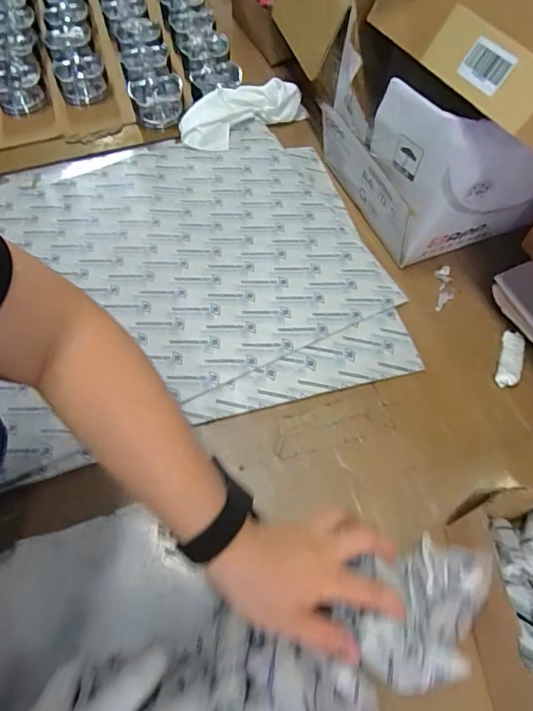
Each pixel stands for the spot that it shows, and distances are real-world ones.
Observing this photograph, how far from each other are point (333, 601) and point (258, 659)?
65 millimetres

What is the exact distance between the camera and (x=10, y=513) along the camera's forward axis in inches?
17.85

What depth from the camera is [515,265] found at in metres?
0.574

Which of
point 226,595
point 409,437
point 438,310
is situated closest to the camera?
point 226,595

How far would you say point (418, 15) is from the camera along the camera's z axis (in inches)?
17.67

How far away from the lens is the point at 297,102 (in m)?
0.738

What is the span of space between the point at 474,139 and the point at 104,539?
1.679 ft

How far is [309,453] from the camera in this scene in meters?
0.488

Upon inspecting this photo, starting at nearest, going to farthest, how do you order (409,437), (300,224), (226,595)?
1. (226,595)
2. (409,437)
3. (300,224)

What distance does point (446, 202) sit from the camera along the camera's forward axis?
504 mm

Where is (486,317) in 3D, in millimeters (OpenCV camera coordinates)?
(260, -45, 560)

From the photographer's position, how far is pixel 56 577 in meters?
0.427

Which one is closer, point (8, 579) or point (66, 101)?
point (8, 579)

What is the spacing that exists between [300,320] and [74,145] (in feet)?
1.554

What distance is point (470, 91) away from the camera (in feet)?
1.313

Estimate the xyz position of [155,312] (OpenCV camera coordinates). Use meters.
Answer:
(-0.134, -0.052, 0.558)

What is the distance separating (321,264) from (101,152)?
1.313 feet

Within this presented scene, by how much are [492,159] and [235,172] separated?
366 mm

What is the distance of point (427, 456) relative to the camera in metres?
0.490

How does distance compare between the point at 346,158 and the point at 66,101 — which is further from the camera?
the point at 66,101

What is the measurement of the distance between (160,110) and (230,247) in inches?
11.23

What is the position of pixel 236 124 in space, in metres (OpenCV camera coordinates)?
(-0.048, -0.367, 0.733)

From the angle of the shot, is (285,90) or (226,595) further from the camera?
(285,90)
